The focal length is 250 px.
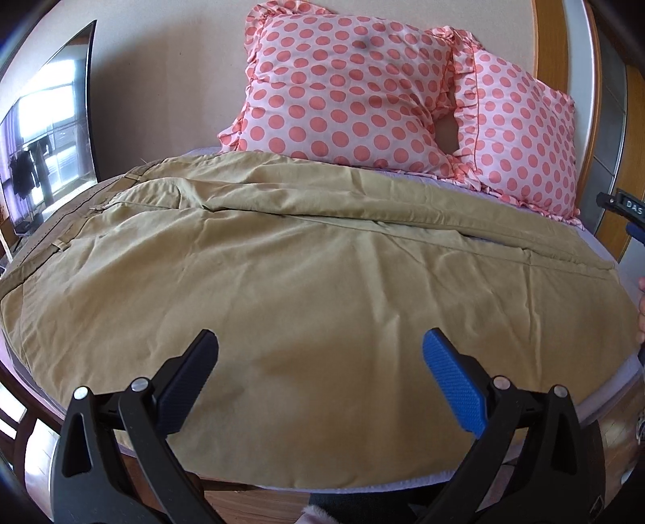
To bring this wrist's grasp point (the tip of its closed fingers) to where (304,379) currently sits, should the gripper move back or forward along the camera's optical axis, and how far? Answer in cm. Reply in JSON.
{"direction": "back", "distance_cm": 1.9}

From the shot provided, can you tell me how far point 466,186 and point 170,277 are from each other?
492 millimetres

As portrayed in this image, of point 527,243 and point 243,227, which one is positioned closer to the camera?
point 243,227

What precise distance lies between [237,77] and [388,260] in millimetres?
593

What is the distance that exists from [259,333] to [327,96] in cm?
40.5

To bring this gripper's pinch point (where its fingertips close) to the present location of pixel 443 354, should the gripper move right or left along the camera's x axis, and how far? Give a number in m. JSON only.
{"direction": "right", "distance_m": 0.050}

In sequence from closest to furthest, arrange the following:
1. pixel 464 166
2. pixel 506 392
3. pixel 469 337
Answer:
pixel 506 392 → pixel 469 337 → pixel 464 166

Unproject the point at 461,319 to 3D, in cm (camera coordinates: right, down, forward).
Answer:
(9.5, 3.8, 14.8)

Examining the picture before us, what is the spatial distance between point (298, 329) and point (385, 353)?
51 mm

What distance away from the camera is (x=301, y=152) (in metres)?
0.381

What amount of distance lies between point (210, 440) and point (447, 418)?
113 mm

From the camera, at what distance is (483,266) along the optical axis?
0.659ft

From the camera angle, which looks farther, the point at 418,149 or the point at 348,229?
the point at 418,149

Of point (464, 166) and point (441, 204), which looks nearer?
point (441, 204)

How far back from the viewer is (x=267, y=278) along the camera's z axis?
6.57 inches

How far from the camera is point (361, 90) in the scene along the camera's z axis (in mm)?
372

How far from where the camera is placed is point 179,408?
0.065 metres

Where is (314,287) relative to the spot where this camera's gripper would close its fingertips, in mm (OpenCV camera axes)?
(-5, -19, 34)

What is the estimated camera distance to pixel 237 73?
0.452m

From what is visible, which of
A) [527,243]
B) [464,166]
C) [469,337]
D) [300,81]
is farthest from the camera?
[464,166]

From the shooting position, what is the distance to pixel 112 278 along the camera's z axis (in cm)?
13.2

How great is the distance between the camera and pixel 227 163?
352 mm

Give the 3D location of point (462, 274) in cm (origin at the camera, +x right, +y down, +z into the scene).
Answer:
(12.0, 0.9, 18.8)

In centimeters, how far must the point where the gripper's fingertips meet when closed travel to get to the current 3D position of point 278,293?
4.2

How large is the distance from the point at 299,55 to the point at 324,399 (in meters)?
0.529

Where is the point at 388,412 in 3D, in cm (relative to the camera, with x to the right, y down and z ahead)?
(3.1, 7.0, 9.9)

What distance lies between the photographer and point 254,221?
21.7 cm
